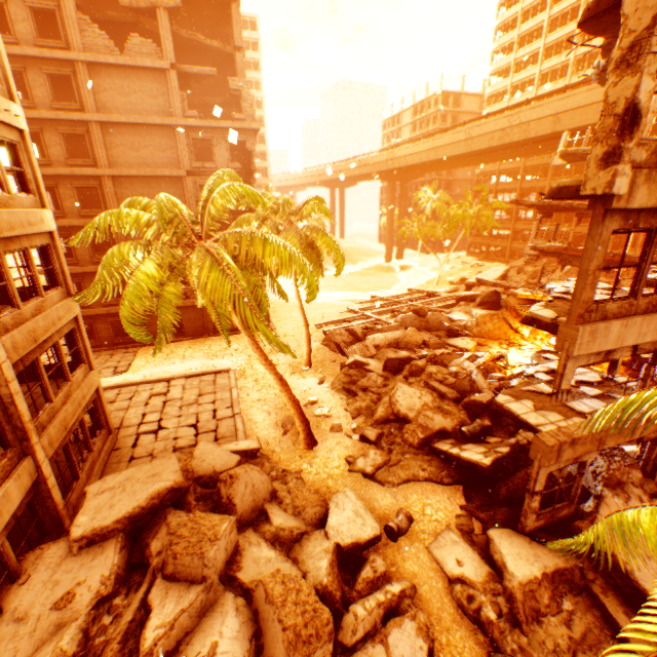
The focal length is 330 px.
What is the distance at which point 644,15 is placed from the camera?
5.14 m

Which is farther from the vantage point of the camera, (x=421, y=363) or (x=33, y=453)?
(x=421, y=363)

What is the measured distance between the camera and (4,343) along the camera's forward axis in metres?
8.09

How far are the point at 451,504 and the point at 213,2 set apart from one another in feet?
118

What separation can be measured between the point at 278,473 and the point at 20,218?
11323 millimetres

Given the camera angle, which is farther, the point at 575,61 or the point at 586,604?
the point at 575,61

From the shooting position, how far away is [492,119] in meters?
36.5

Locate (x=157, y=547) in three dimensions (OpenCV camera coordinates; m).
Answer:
(-4.08, 5.23, 7.84)

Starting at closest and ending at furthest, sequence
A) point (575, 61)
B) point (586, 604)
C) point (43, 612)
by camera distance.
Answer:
point (43, 612) < point (586, 604) < point (575, 61)

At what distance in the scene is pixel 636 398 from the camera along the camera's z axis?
279cm

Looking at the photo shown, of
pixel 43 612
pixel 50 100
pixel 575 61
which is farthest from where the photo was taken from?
pixel 575 61

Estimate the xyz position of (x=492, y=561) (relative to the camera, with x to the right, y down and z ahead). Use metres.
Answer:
(4.54, 6.44, 9.10)

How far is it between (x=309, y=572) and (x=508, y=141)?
140 feet

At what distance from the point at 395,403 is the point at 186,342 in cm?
1878

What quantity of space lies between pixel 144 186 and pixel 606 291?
86.2ft

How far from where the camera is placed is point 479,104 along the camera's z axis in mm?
67250

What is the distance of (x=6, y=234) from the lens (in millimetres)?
8695

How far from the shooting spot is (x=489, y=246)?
5866 cm

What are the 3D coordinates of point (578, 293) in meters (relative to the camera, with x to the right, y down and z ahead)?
(5.18, -0.73, 6.80)

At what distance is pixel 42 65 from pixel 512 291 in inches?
1236

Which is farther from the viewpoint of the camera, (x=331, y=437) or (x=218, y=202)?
(x=331, y=437)

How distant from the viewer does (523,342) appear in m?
21.4

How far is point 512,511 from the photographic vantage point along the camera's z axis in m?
10.2
